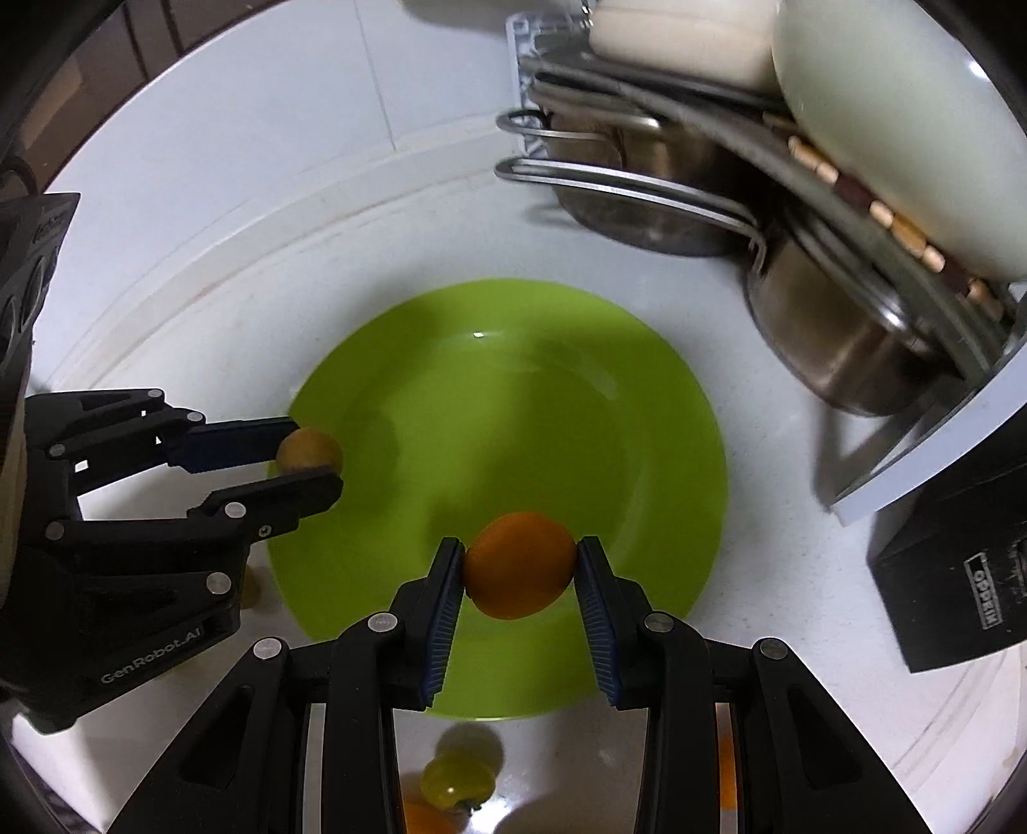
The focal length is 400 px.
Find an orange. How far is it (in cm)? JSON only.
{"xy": [522, 560], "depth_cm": 10.6}
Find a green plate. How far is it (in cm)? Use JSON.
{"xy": [483, 401], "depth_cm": 20.1}
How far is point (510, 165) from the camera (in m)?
0.197
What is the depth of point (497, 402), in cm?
20.0
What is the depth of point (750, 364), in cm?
20.6
